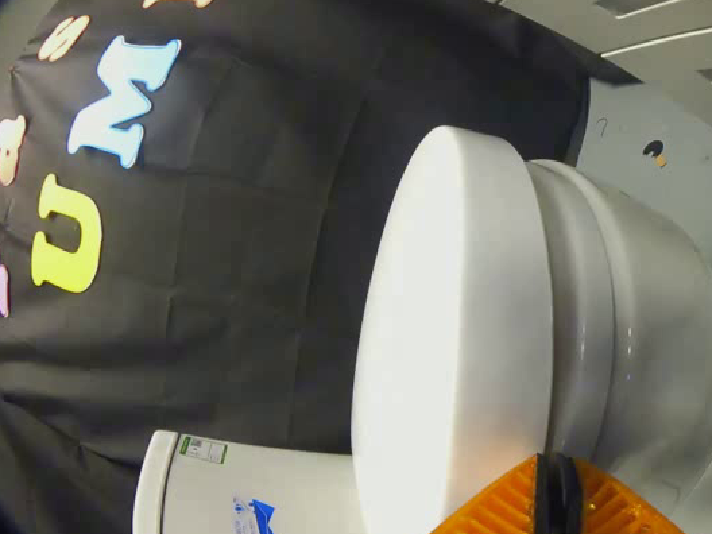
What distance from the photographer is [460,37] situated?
0.853 meters

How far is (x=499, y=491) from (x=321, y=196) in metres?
0.887

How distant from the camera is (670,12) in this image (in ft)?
0.568

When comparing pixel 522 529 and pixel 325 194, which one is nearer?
pixel 522 529

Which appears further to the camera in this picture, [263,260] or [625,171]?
[263,260]

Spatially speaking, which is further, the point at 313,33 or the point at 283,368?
the point at 283,368

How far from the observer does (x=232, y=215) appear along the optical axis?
969 millimetres

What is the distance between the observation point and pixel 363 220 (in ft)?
3.169

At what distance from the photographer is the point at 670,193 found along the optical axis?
48.6cm

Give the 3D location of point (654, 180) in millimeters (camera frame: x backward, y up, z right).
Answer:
(-523, 156, 421)

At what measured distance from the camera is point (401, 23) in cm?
84.9

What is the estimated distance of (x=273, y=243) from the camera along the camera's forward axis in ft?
3.225

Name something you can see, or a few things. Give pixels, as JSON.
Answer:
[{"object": "white oval plastic toilet lid", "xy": [447, 344]}, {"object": "glossy white ceramic toilet bowl", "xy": [662, 344]}]

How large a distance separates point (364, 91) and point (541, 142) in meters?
0.428

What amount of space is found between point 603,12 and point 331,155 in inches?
29.22

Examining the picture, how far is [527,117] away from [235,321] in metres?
0.860

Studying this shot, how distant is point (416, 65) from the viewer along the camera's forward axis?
872 mm

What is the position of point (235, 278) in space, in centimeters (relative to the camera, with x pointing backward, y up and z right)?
(-100.7, -2.6, -28.8)
